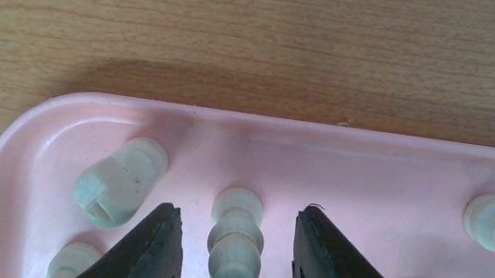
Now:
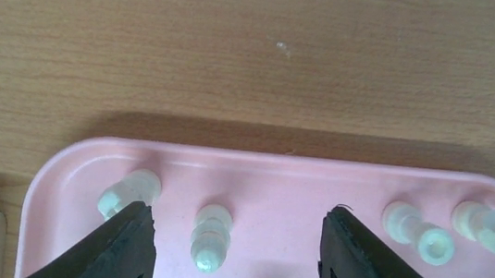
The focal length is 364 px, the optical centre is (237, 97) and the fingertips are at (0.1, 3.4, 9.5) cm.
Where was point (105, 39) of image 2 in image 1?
out of view
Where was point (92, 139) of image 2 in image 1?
[74, 94]
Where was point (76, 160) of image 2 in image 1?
[54, 122]
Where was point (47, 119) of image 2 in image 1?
[16, 66]
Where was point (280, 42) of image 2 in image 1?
out of view
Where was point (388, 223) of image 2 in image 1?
[475, 223]
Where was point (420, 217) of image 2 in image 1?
out of view
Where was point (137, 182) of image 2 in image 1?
[134, 157]
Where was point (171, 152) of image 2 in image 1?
[183, 117]
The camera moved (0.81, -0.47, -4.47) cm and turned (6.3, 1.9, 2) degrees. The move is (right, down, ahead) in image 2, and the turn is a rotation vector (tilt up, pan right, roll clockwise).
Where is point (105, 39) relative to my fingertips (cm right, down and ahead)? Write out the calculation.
Same point in image 1: out of view, so can't triangulate
Depth ≈ 16.3 cm
Right of the camera = (x − centre x) × depth / focal length = (105 − 237) × 16.3 / 364 = -5.9 cm
Down from the camera = (y − centre y) × depth / focal length = (39 − 97) × 16.3 / 364 = -2.6 cm
From the fingertips = (right, down, depth) − fingertips = (-5.9, -2.6, 16.3) − (0.1, 3.4, 9.5) = (-6.0, -6.0, 6.8) cm
Between the fingers? no
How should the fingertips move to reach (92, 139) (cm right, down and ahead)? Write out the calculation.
Same point in image 1: (74, 94)
Lens distortion: small
Without the rotation = (74, 94) rotated by (-6.3, -1.9, -2) degrees = (59, 140)
Shift in x = 59 − 92 = -33 px
Pixels from centre = 59 − 237 = -178 px
Depth = (focal length × move right − pixels from centre × move ahead) / shift = (364 × 0.81 − (-178) × (-4.47)) / (-33) = (294.84 − 795.66) / (-33) = -500.82 / (-33) = 15.2 cm
Right of the camera = (x − centre x) × depth / focal length = (92 − 237) × 15.2 / 364 = -6.1 cm
Down from the camera = (y − centre y) × depth / focal length = (139 − 97) × 15.2 / 364 = 1.8 cm
From the fingertips = (right, down, depth) − fingertips = (-6.1, 1.8, 15.2) − (0.1, 3.4, 9.5) = (-6.2, -1.6, 5.7) cm
Between the fingers? no
